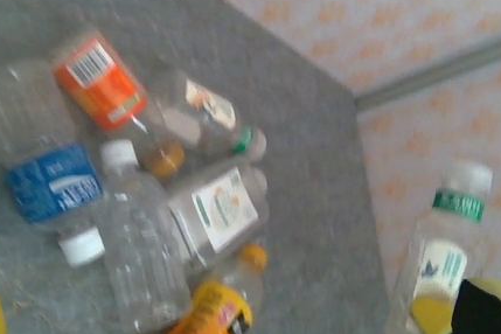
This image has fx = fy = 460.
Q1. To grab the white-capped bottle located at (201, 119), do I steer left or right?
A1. Left

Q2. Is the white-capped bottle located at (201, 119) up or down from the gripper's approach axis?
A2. Down

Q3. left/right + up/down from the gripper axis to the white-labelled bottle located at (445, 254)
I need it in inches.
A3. Right 6.9 in, down 6.9 in

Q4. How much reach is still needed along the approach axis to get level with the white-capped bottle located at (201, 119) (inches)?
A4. 15.0 in

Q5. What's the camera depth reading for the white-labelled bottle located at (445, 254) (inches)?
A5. 14.5 in

